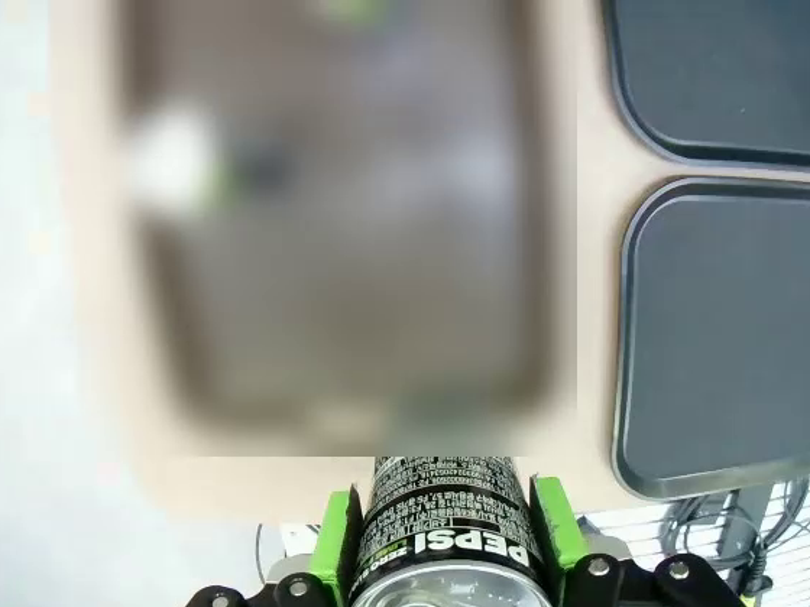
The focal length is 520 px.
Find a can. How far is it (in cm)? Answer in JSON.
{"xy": [447, 600], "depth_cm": 10.1}
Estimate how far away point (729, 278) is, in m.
0.35
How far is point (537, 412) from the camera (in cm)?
39.5
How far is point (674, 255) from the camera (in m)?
0.34
